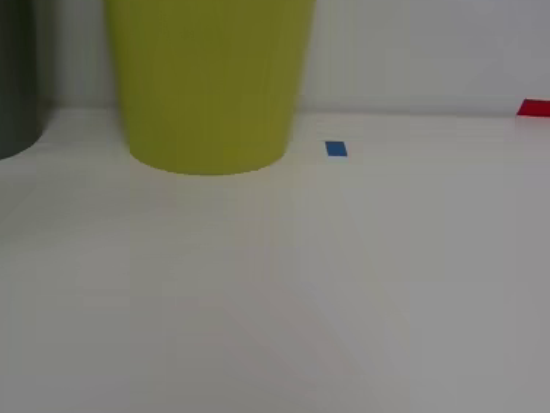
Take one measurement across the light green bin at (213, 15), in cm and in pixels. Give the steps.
True size ≈ 16.9 cm
Endpoints: (107, 15), (311, 15)
Size in the image = 311 - 107 = 204 px
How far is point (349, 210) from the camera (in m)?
0.459
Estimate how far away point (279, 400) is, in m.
0.293
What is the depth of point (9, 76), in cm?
50.3
